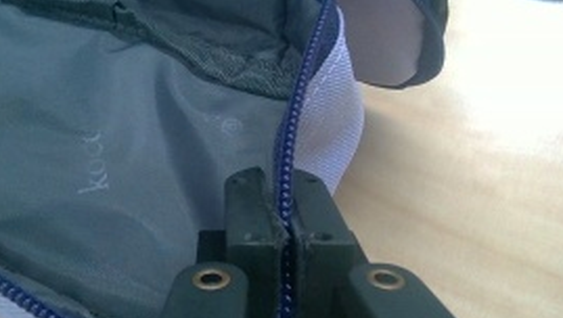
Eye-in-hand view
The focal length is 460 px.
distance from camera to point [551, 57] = 10.0 inches
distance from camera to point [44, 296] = 3.5 inches
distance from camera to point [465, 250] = 7.1 inches
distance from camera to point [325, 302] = 3.0 inches
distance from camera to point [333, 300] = 3.0 inches
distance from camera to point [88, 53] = 5.8 inches
